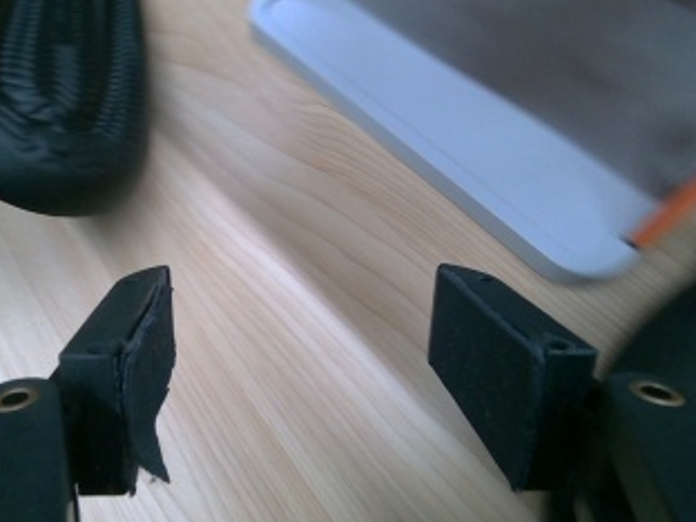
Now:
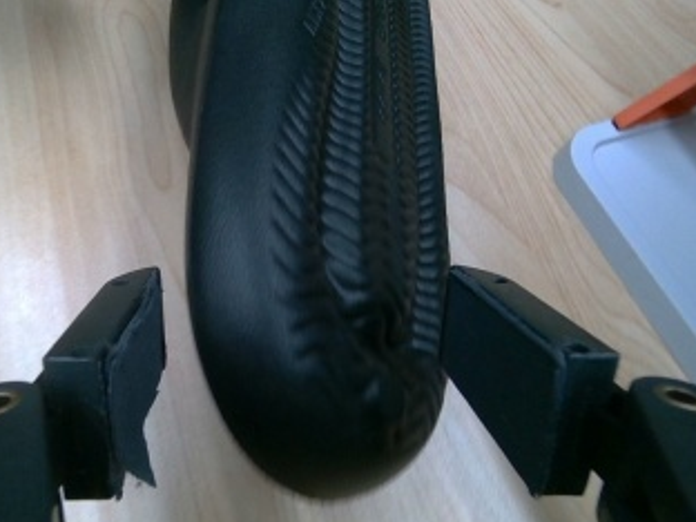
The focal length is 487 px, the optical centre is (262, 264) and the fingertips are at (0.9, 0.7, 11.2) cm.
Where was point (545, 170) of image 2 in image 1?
[244, 34]
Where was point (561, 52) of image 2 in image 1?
out of view
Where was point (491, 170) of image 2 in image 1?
[206, 47]
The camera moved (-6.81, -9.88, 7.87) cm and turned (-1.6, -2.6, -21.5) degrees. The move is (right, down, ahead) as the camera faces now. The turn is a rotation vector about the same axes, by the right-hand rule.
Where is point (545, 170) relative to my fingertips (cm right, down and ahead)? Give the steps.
Same point in image 1: (244, 34)
Lens distortion: small
Corrected for the turn = (244, 34) rotated by (1.6, 2.6, 21.5) degrees = (355, 30)
Parallax in x = 355 − 545 = -190 px
Pixels from centre = 355 − 262 = 93 px
Depth = (focal length × move right − pixels from centre × move ahead) ÷ parallax = (487 × (-6.81) − 93 × 7.87) ÷ (-190) = (-3316.47 − 731.91) ÷ (-190) = -4048.38 ÷ (-190) = 21.3 cm
Right of the camera ≈ 12.5 cm
Down from the camera ≈ -4.2 cm
Offset = (right, down, depth) − fingertips = (12.5, -4.2, 21.3) − (0.9, 0.7, 11.2) = (11.6, -4.9, 10.1) cm
If I closed now, would that point be between the fingertips? no
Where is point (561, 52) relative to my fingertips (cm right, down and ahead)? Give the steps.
Same point in image 1: out of view, so can't triangulate
Depth ≈ 24.5 cm
Right of the camera ≈ 15.2 cm
Down from the camera ≈ -10.8 cm
Offset = (right, down, depth) − fingertips = (15.2, -10.8, 24.5) − (0.9, 0.7, 11.2) = (14.3, -11.5, 13.3) cm
If I closed now, would that point be between the fingertips? no
